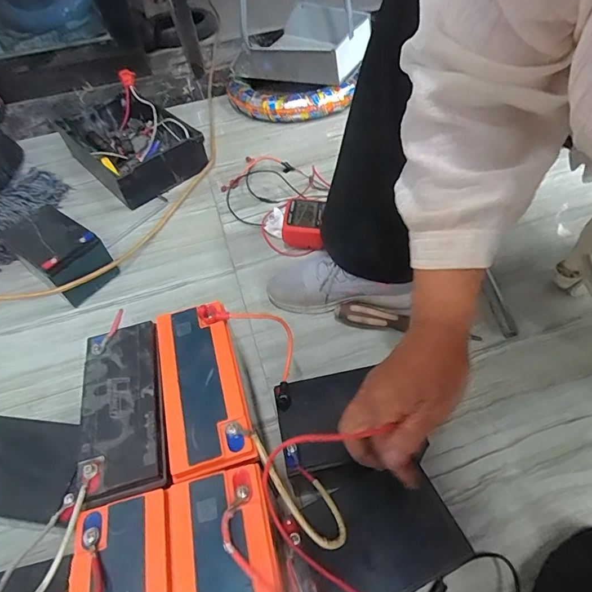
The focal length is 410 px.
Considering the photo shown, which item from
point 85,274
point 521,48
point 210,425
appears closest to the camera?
point 521,48

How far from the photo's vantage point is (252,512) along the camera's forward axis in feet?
1.107

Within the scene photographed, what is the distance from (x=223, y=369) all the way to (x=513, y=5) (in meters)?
0.371

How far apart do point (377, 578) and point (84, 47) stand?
148.6 cm

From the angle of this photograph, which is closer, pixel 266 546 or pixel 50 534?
pixel 266 546

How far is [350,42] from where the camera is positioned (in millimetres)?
1035

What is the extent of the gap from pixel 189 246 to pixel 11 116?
839 mm

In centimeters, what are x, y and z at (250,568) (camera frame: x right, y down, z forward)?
(-3.3, 19.9, 30.4)

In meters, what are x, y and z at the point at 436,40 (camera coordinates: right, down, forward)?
(0.102, -0.186, 0.291)

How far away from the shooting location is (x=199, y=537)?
32.9 cm

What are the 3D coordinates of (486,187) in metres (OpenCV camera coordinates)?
(0.149, -0.085, 0.316)

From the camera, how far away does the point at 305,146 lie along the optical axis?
100.8cm

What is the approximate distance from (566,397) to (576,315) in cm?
14.7

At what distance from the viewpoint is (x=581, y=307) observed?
2.071 feet

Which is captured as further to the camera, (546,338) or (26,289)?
(26,289)

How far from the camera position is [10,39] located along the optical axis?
5.941 ft

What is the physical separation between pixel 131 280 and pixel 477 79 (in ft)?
2.154

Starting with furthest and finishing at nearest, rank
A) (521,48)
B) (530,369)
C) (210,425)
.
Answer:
(530,369) → (210,425) → (521,48)

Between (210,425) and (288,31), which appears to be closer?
(210,425)

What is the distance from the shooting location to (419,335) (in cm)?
34.4

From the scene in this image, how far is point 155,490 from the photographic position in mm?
357

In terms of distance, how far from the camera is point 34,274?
773 millimetres

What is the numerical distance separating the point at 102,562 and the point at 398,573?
24.8 centimetres
